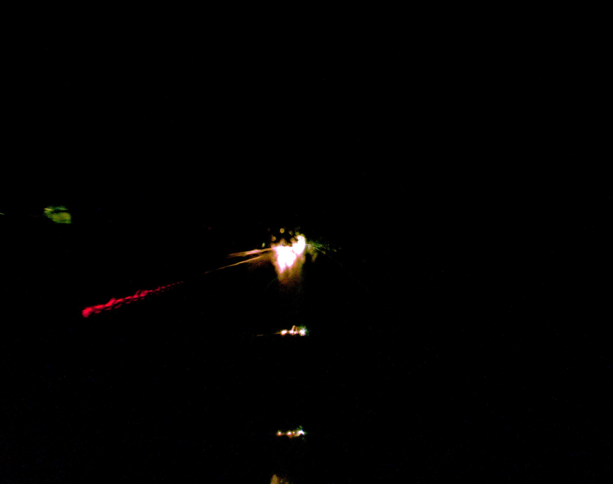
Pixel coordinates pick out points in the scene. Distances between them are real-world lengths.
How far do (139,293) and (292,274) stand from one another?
25.6 ft

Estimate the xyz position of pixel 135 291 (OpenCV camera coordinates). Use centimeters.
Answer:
(-231, 66, 302)

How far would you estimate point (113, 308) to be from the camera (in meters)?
2.63

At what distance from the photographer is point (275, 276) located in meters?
10.2

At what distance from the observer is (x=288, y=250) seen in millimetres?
33589

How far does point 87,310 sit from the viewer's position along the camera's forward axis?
2.34 metres

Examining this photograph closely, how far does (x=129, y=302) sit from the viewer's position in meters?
2.84

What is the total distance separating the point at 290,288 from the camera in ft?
25.1

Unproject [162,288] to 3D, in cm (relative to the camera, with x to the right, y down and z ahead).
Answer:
(-224, 72, 347)

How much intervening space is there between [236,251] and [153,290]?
17.1 m

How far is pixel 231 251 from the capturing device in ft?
60.5

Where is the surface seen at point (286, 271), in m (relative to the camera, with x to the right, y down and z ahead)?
(-1.24, 1.58, 11.91)

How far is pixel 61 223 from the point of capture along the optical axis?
6.54 metres

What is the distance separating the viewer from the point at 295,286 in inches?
310
